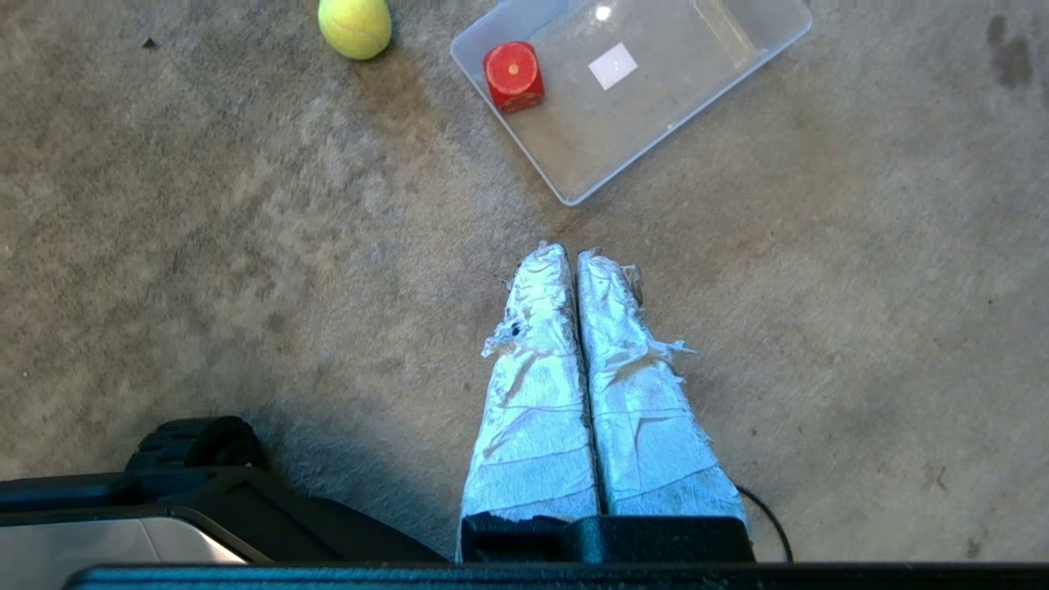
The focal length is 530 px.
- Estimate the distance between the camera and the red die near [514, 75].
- 48.0 centimeters.
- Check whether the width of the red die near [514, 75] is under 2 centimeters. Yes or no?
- No.
